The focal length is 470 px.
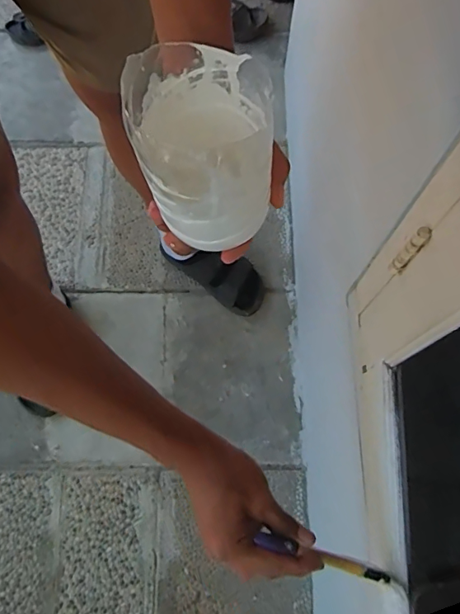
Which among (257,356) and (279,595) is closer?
(279,595)

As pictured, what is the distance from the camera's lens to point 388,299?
0.505 m

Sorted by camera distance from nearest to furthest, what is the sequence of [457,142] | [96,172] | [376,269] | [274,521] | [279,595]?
[457,142], [274,521], [376,269], [279,595], [96,172]

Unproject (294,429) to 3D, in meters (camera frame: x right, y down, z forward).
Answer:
(0.141, 0.266, 1.030)

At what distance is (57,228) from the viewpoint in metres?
1.181

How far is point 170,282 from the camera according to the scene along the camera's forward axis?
114.6 cm

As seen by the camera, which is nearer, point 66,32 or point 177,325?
point 66,32

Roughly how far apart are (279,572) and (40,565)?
0.752 metres

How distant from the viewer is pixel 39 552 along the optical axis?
0.957 meters

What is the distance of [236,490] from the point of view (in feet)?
1.309

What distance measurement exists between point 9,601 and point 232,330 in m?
0.706

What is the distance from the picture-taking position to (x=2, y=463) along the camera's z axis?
1.015 metres

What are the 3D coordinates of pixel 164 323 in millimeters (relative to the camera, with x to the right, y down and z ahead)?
(-154, 40, 1112)

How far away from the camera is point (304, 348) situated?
108.2 centimetres

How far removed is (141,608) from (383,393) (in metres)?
0.726

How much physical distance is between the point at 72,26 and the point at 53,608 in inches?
39.34

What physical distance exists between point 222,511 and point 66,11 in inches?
21.69

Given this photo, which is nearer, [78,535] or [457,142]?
[457,142]

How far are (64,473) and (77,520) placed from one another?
0.099 metres

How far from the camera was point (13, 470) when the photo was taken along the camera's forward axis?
1009 mm

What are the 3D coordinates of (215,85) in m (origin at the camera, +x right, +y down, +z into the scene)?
(-0.009, -0.144, 0.308)

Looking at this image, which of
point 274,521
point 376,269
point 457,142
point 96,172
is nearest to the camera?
point 457,142

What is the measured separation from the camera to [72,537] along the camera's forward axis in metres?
0.967
